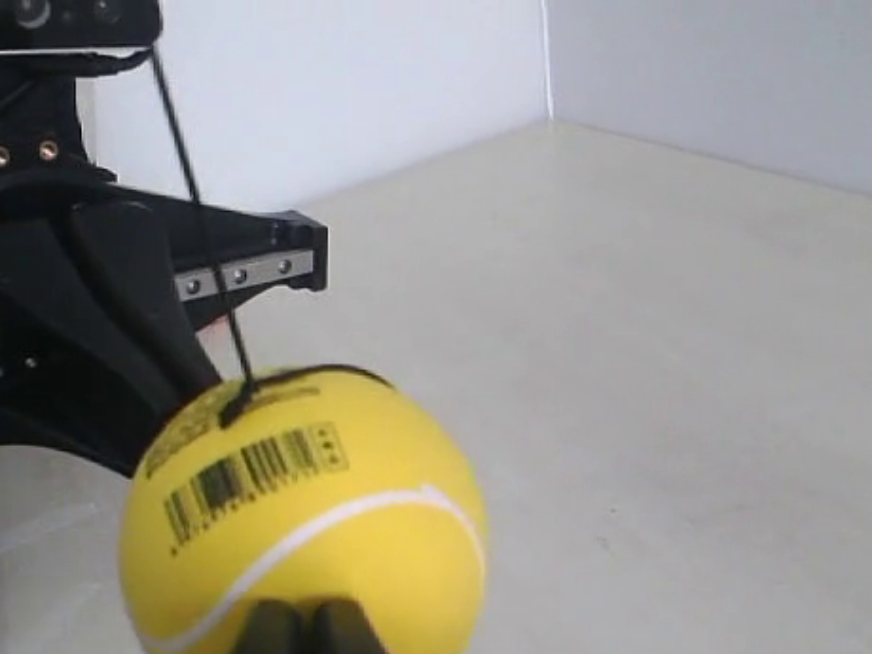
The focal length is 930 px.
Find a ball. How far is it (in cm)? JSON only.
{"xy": [304, 527], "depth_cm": 11.5}
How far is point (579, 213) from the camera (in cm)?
73.4
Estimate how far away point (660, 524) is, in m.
0.414
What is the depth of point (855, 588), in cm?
36.3
